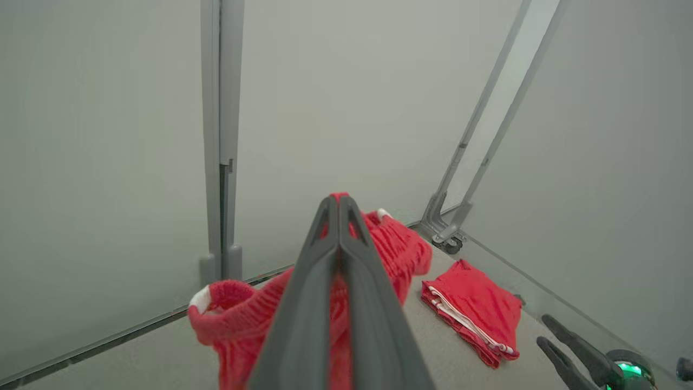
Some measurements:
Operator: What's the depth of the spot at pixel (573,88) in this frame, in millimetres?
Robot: 726 mm
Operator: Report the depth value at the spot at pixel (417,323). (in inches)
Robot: 18.4 in
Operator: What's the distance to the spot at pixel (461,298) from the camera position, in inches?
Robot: 20.4 in
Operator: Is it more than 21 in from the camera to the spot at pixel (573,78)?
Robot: Yep
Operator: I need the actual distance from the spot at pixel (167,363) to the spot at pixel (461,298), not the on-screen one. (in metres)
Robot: 0.501 m
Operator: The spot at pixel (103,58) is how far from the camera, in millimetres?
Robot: 281 mm
